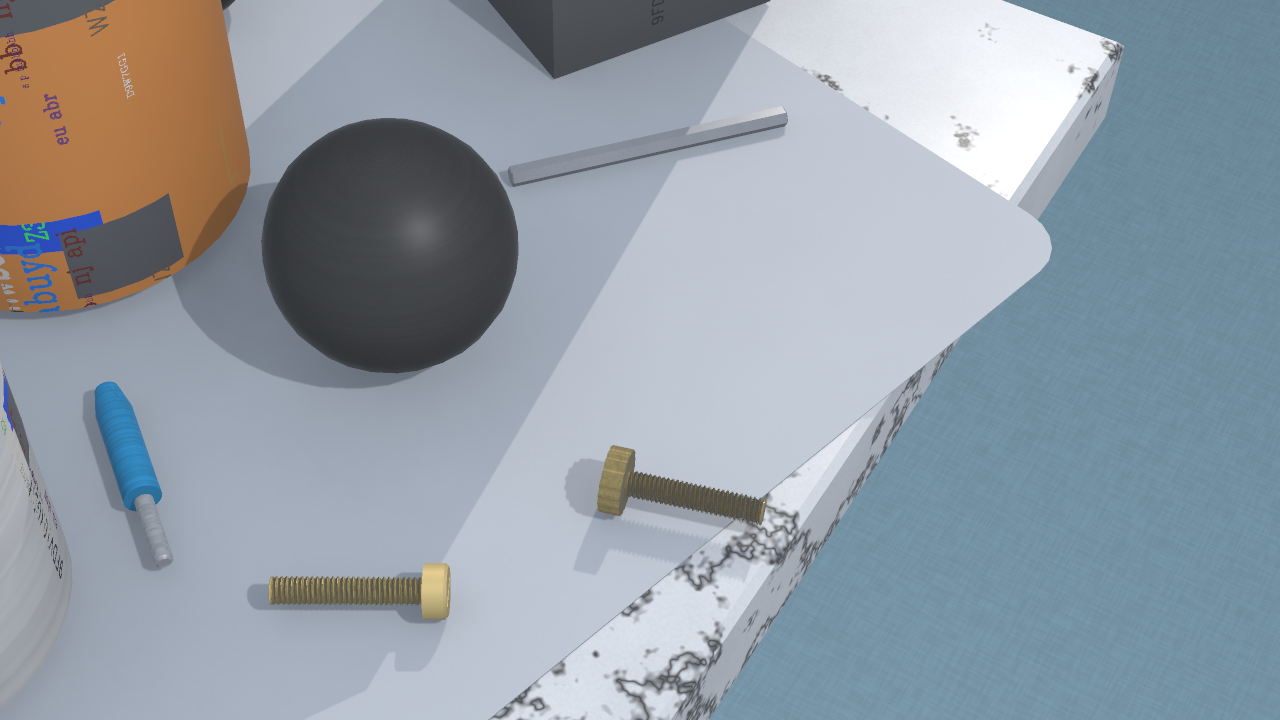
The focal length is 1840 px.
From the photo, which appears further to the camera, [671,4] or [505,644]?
[671,4]

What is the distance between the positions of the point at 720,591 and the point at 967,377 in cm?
123.3

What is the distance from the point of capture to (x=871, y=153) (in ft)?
1.538

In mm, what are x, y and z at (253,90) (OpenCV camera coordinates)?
(-101, -70, 480)

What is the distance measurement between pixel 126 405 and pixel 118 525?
0.092 ft

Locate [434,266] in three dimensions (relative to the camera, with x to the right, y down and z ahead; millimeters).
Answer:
(-42, -19, 380)

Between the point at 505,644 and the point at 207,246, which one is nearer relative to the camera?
the point at 505,644

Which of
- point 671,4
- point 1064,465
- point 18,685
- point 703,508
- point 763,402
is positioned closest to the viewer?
point 18,685

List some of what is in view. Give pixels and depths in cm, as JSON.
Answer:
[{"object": "bolt", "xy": [370, 591], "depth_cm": 36.9}, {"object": "plug", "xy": [132, 466], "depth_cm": 38.8}]

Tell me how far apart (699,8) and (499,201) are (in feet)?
0.412

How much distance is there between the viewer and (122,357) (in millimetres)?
419

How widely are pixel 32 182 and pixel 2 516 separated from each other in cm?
9.0

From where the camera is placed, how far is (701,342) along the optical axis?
16.74 inches

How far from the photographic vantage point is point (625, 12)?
48.1 centimetres

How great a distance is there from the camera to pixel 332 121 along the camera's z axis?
473mm

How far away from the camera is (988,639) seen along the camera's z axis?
1409 mm

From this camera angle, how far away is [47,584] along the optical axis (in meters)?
0.354

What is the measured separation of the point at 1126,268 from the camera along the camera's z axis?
1674mm
